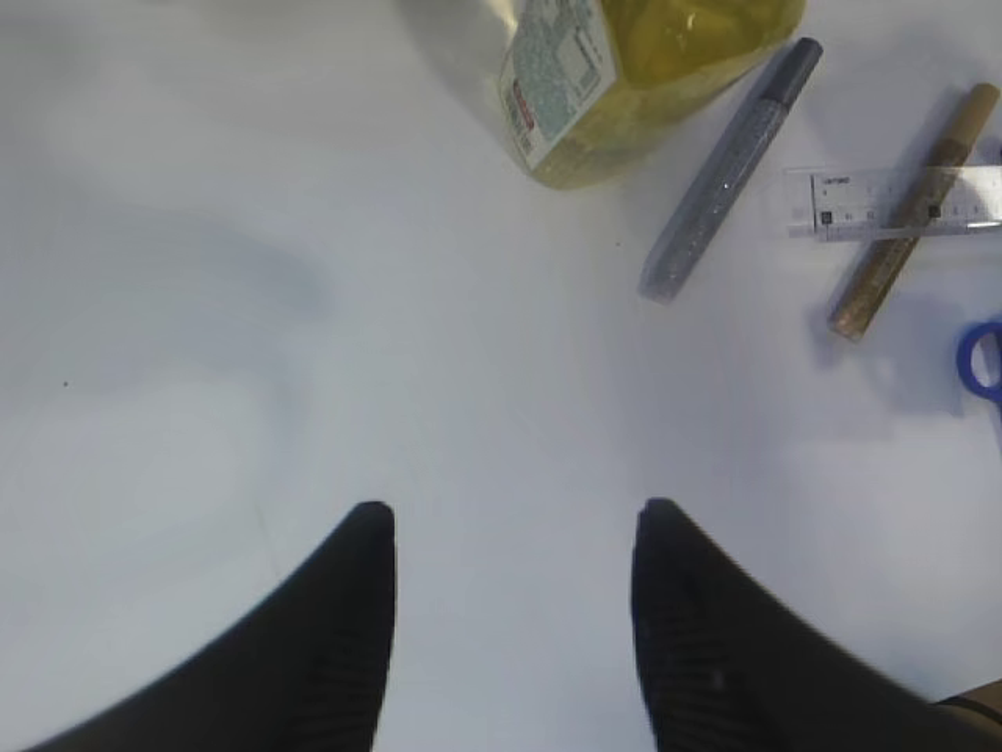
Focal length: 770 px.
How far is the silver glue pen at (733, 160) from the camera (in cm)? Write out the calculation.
True size ~ 12.9 cm
Edge pixels: (649, 296), (810, 40)
Size in pixels = sqrt((810 - 649)**2 + (296 - 40)**2) = 302 px
Depth = focal length * true size / size in pixels = 770 * 12.9 / 302 = 32.9 cm
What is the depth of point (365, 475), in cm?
30.7
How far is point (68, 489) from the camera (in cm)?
29.0
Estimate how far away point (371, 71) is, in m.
0.313
